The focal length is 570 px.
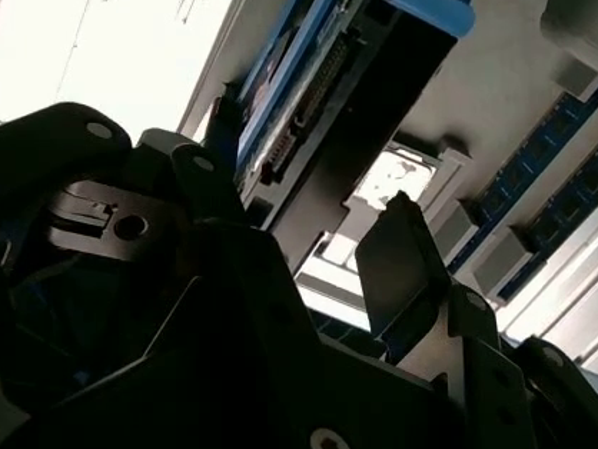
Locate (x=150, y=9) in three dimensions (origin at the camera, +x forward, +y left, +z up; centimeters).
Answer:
(26.0, 7.0, 10.1)

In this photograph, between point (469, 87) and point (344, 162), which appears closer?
point (344, 162)

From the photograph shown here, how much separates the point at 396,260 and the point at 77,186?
0.262ft

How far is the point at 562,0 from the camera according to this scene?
13.5 centimetres

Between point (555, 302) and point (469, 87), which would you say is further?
point (555, 302)

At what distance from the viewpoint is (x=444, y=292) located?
5.00 inches

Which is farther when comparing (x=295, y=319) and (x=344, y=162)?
(x=344, y=162)

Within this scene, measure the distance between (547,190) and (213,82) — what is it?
187 millimetres

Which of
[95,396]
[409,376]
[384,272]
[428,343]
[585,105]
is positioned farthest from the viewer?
[585,105]

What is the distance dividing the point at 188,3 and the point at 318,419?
9.27 inches

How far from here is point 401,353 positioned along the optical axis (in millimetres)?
129

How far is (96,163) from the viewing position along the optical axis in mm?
97

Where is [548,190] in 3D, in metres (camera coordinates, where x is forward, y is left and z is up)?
(0.313, -0.135, 0.018)

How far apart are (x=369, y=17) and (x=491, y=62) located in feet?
0.582

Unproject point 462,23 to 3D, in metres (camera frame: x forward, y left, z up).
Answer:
(0.110, -0.032, 0.039)

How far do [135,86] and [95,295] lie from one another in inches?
44.09

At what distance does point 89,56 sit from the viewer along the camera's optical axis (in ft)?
0.885

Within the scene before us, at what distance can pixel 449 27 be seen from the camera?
0.364 ft

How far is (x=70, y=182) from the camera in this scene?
0.092 metres

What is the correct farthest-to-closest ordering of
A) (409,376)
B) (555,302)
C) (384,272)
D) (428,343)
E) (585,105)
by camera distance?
1. (555,302)
2. (585,105)
3. (384,272)
4. (428,343)
5. (409,376)

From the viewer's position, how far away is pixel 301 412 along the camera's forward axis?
0.068 m

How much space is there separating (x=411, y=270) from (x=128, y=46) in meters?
0.198

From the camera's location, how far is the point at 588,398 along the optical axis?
4.47 inches
